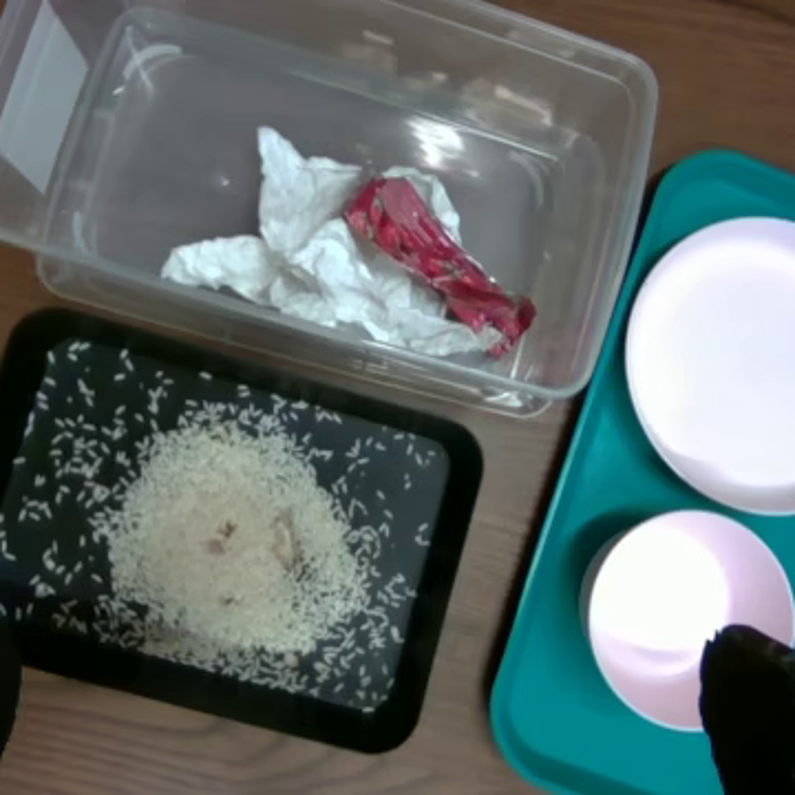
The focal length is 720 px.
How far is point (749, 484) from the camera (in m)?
0.454
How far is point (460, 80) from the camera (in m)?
0.431
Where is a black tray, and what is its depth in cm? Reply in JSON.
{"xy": [429, 489], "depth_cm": 43.7}
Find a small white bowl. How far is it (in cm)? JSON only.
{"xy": [683, 577], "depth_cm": 44.6}
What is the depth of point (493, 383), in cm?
36.2
